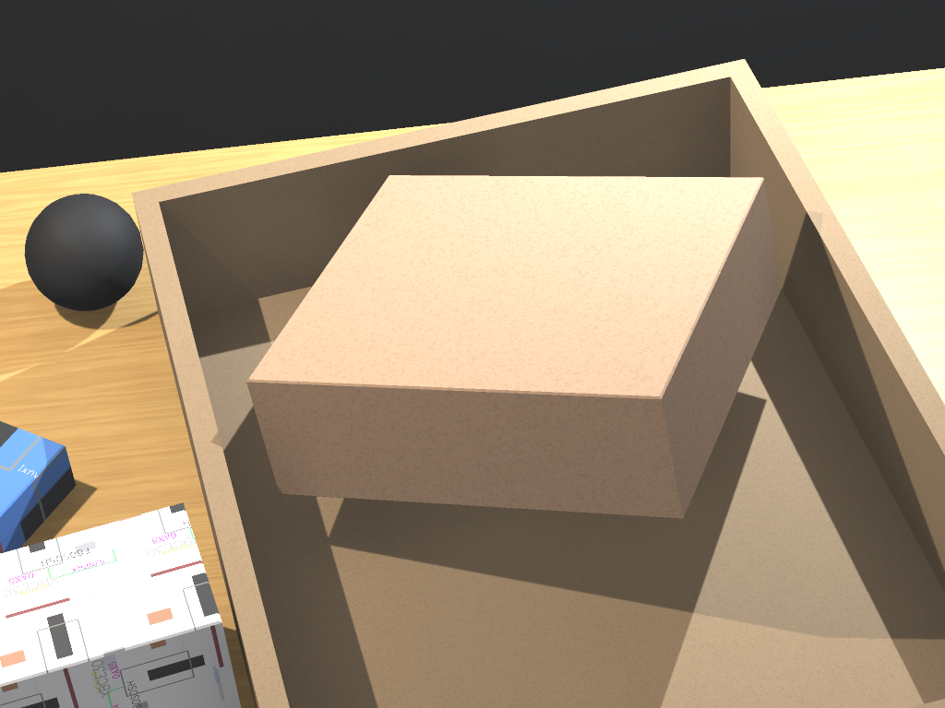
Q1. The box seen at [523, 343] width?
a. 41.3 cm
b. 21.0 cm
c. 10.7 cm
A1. b. 21.0 cm

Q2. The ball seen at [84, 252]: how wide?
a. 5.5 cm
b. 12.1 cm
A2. a. 5.5 cm

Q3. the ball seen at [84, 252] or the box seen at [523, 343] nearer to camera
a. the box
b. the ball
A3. a. the box

